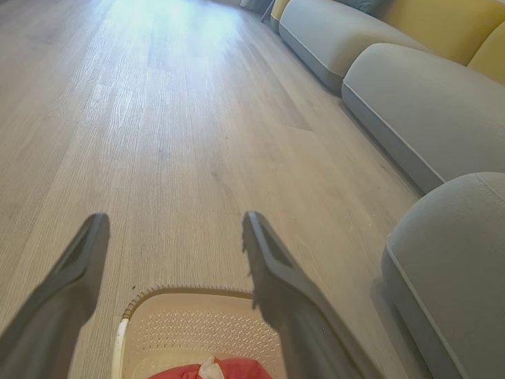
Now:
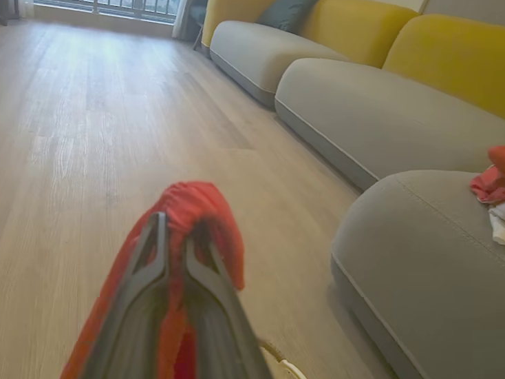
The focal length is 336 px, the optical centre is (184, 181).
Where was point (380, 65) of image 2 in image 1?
[466, 63]
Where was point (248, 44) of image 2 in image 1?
[322, 21]
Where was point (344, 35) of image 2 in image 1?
[430, 25]
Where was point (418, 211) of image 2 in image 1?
[501, 215]
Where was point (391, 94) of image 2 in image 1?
[477, 94]
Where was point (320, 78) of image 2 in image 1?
[398, 66]
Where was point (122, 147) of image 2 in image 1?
[179, 107]
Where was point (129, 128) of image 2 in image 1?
[187, 90]
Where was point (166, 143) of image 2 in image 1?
[222, 110]
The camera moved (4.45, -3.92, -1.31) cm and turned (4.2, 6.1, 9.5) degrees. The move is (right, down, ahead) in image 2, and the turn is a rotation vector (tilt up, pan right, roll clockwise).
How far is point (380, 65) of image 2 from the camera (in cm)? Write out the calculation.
Same point in image 1: (466, 63)
Lens distortion: too large to triangulate
Depth ≈ 192.0 cm
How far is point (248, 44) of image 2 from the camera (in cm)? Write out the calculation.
Same point in image 1: (322, 21)
Lens distortion: small
With the camera's turn undone = (322, 21) rotated by (-4.2, -6.1, -9.5) degrees = (254, 39)
Shift in x = 254 - 248 = 6 px, too small to triangulate
Depth ≈ 222.3 cm
